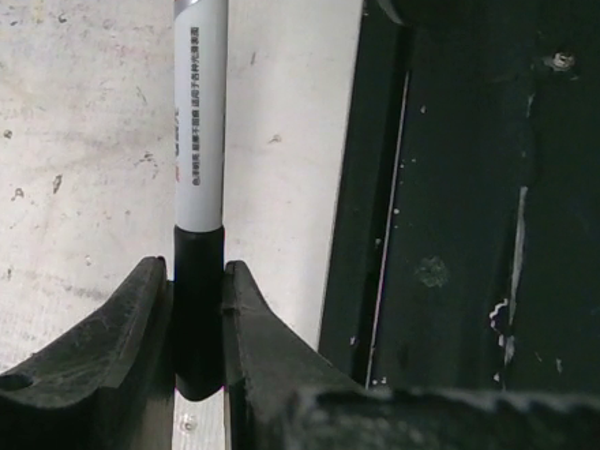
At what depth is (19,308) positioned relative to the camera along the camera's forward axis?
30.8cm

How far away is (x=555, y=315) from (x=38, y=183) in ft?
0.920

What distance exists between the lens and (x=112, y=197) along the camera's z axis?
318mm

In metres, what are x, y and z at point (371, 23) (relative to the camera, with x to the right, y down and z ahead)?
(0.039, -0.113, 0.335)

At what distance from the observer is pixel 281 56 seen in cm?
33.1

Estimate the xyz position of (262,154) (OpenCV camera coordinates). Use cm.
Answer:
(-2.1, -3.8, 32.2)

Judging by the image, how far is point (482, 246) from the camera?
1.030ft

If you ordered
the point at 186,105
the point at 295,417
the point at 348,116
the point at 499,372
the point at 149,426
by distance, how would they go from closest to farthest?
the point at 295,417, the point at 149,426, the point at 186,105, the point at 499,372, the point at 348,116

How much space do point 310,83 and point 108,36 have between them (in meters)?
0.123

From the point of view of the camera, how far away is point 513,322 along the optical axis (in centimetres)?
30.6

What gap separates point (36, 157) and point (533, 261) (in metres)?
0.273

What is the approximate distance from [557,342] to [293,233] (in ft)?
0.451

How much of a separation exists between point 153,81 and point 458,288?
20.0cm

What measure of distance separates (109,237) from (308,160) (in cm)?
11.7

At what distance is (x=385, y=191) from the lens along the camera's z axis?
321 millimetres

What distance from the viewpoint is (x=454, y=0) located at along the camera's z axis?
0.287 feet

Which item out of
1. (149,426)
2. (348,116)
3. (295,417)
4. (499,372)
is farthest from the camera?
(348,116)

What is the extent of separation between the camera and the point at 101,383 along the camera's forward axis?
7.0 cm

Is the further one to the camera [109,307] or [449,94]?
[449,94]

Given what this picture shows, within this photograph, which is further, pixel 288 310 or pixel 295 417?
pixel 288 310

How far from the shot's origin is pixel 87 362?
8.0 cm

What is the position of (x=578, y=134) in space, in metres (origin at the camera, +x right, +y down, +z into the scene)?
(0.142, -0.047, 0.323)

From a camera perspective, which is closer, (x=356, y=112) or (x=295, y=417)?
(x=295, y=417)
